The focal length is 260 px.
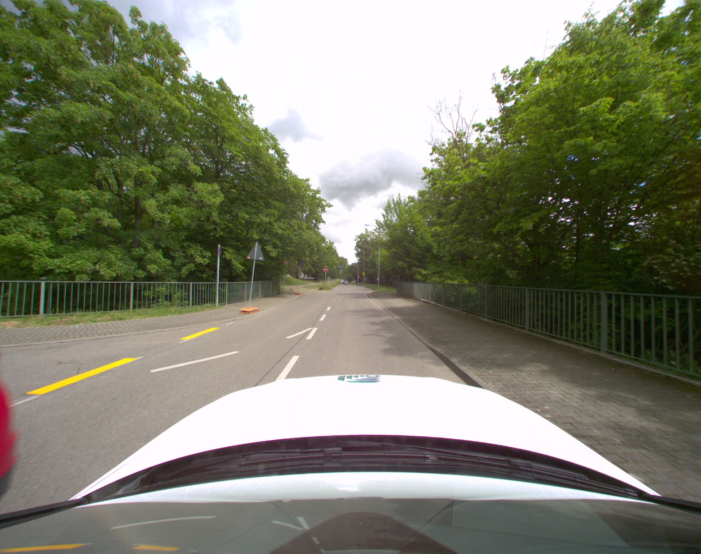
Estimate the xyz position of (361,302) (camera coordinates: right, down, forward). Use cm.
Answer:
(36, 167, 1632)

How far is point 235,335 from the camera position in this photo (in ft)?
22.8

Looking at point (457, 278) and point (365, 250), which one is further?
point (365, 250)

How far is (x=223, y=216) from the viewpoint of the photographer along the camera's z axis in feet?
46.5

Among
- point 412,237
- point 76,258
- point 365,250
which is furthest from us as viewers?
point 365,250

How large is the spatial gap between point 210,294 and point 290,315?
315 inches

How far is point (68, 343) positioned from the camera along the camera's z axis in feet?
5.62

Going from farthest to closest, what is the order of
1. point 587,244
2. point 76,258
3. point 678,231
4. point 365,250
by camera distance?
point 365,250 → point 76,258 → point 587,244 → point 678,231

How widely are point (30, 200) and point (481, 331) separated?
1442 cm

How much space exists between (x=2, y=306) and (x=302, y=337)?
547cm

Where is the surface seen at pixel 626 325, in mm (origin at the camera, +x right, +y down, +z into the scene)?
(6491, 1188, 6284)

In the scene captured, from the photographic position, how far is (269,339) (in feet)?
21.5

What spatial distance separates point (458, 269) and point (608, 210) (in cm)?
1243

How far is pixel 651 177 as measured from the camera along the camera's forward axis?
17.1 ft

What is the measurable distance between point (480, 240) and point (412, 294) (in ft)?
34.7

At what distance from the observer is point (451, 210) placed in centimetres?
830

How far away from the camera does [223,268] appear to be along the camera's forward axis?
18673 millimetres

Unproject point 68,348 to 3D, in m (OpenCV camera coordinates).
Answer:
(-1.86, 0.47, 1.70)

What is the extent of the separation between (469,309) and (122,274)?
13460 mm

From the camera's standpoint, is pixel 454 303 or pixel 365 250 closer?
pixel 454 303

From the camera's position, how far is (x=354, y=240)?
6188 centimetres

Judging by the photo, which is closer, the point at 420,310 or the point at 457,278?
the point at 420,310

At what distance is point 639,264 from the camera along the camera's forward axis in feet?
15.8
